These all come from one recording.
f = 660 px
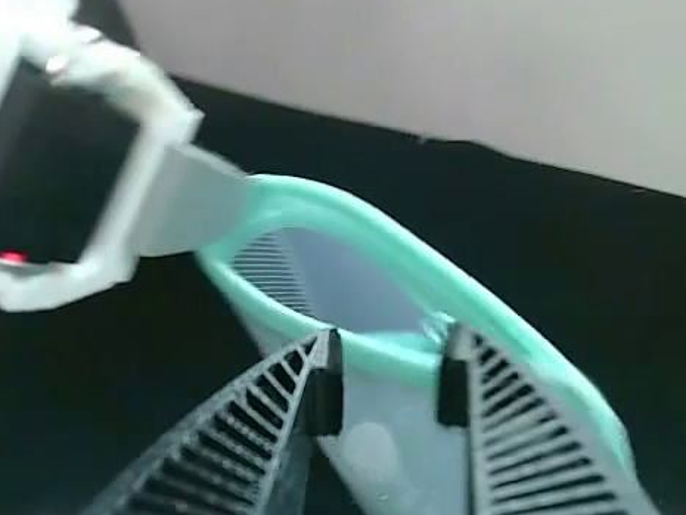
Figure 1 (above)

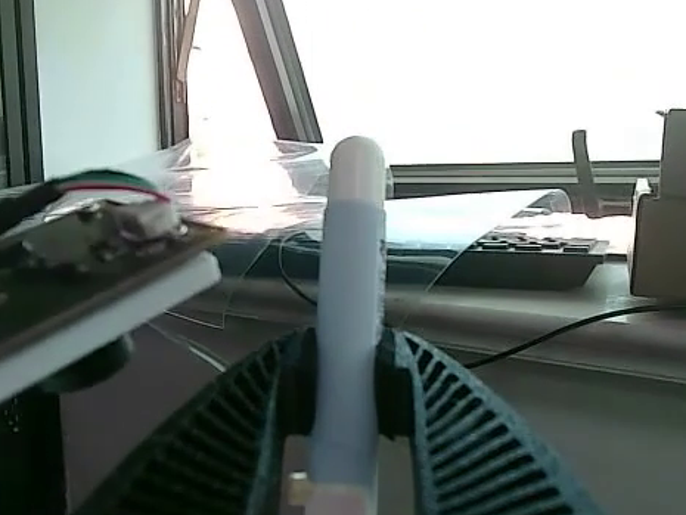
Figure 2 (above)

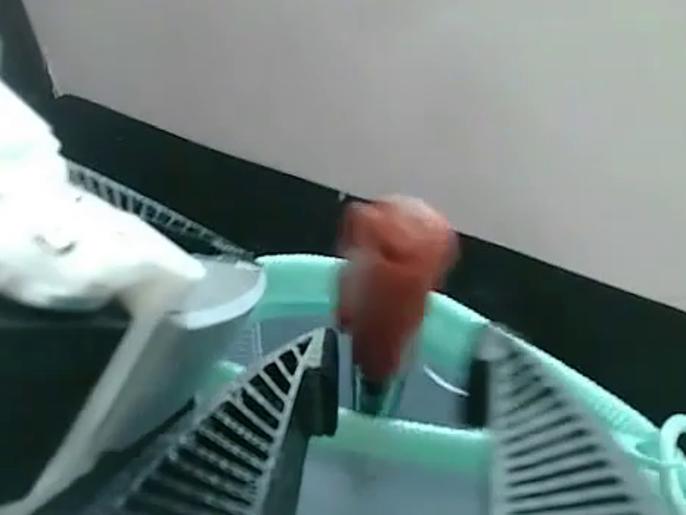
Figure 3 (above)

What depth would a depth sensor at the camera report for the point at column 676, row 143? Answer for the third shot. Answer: 36.3cm
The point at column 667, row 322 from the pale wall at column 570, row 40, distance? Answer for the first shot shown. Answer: 19.6cm
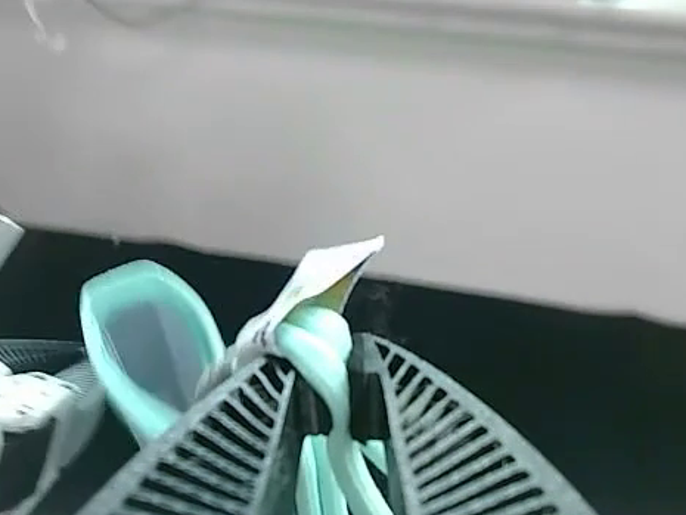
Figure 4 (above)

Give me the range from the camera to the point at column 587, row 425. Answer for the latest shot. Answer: 47.3cm
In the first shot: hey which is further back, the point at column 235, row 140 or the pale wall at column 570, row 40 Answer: The point at column 235, row 140
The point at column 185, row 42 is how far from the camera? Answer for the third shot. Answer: 56.4cm
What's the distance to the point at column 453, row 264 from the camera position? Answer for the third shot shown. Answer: 47.4cm
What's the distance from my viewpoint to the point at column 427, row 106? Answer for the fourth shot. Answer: 46.6cm
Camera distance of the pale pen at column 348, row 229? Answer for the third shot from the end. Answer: 14.1cm
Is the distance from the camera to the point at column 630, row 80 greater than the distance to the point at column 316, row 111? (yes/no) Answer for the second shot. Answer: No
